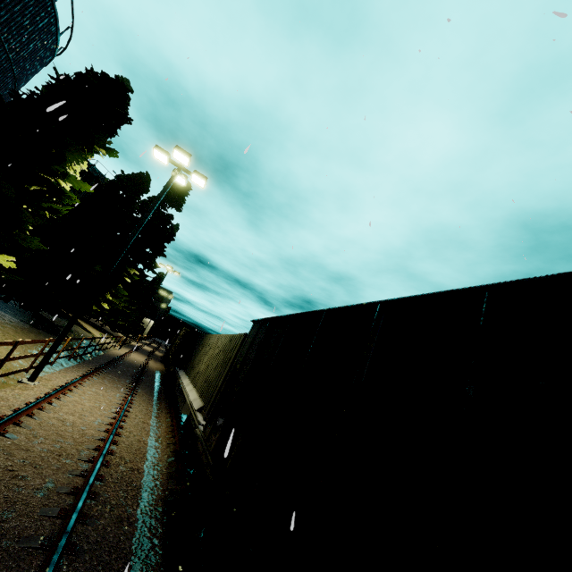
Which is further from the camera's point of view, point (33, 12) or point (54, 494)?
point (33, 12)

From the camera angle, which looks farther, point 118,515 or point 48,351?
point 48,351

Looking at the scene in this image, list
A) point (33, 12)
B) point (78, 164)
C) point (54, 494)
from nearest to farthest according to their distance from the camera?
point (54, 494) < point (78, 164) < point (33, 12)

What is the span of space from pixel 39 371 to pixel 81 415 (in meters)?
2.60

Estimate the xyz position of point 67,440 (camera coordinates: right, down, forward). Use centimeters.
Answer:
(-520, 367, 680)

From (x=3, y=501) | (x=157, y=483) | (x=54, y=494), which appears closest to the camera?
(x=3, y=501)

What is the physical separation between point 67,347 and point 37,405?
10735mm

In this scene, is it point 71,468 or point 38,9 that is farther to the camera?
point 38,9

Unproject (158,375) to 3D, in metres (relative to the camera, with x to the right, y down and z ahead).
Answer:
(-10.74, 7.57, 24.11)

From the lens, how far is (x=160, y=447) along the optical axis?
905 centimetres

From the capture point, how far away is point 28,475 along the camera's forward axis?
16.5 ft

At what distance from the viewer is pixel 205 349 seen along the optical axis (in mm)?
14164

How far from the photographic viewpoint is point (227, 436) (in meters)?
5.21

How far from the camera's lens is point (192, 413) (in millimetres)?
8688

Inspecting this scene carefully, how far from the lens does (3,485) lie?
4.52 metres

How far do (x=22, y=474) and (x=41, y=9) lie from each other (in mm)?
17653

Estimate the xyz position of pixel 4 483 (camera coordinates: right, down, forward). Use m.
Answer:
(-4.50, 3.16, 4.57)

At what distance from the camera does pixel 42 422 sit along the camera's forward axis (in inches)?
279

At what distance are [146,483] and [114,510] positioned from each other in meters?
1.61

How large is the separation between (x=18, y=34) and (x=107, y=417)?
15.9 m

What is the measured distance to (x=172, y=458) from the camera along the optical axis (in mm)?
8445

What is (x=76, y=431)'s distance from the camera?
24.5 feet

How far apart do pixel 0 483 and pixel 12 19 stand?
16.4 metres
